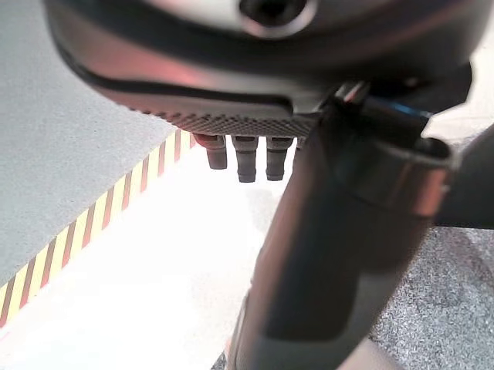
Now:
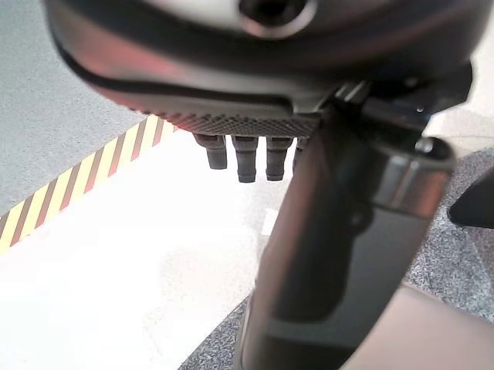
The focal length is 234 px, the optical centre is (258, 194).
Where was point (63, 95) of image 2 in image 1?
[53, 159]
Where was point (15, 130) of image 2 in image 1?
[13, 198]
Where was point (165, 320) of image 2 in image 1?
[170, 358]
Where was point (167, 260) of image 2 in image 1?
[165, 300]
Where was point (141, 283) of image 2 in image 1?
[144, 326]
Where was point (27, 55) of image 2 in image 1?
[15, 126]
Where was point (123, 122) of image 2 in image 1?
[110, 176]
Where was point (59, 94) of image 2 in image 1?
[49, 159]
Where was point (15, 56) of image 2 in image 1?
[4, 129]
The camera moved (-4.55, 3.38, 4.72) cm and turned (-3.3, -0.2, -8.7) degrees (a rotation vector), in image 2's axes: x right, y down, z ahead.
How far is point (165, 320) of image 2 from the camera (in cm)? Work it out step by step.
Match in image 1: (170, 358)
Lens distortion: small
Without the rotation = (170, 358) rotated by (3.3, 0.2, 8.7) degrees = (152, 324)
Shift in x = 152 − 165 = -13 px
Pixels from centre = 152 − 258 = -106 px
Depth = (focal length × move right − pixels from centre × move ahead) / shift = (234 × (-4.55) − (-106) × 4.72) / (-13) = (-1064.7 − (-500.32)) / (-13) = -564.38 / (-13) = 43.4 cm
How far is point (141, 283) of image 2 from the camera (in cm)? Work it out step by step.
Match in image 1: (144, 326)
Lens distortion: small
Without the rotation = (144, 326) rotated by (3.3, 0.2, 8.7) degrees = (131, 291)
Shift in x = 131 − 141 = -10 px
Pixels from centre = 131 − 258 = -127 px
Depth = (focal length × move right − pixels from centre × move ahead) / shift = (234 × (-4.55) − (-127) × 4.72) / (-10) = (-1064.7 − (-599.44)) / (-10) = -465.26 / (-10) = 46.5 cm
